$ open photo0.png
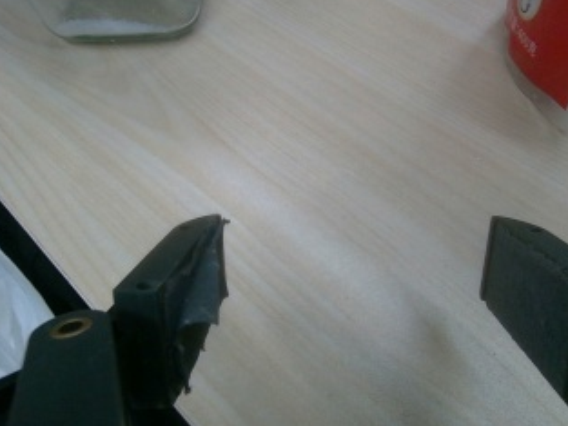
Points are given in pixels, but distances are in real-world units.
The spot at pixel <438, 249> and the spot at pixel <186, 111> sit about 0.12 m from each other.
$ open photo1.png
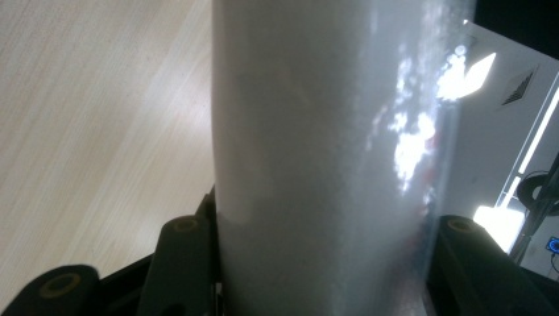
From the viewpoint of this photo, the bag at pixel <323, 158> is 0.06 m away.
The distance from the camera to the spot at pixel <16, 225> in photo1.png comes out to 0.17 m.
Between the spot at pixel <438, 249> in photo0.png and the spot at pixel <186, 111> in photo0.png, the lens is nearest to the spot at pixel <438, 249> in photo0.png.
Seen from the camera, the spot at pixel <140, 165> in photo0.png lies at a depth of 0.16 m.
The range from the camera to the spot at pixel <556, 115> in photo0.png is 0.15 m.
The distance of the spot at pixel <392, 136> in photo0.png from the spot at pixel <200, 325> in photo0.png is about 0.11 m.
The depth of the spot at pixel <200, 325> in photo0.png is 0.08 m.
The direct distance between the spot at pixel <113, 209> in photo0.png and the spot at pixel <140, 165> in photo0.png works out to 0.02 m.
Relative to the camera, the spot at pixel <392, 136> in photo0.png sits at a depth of 0.16 m.
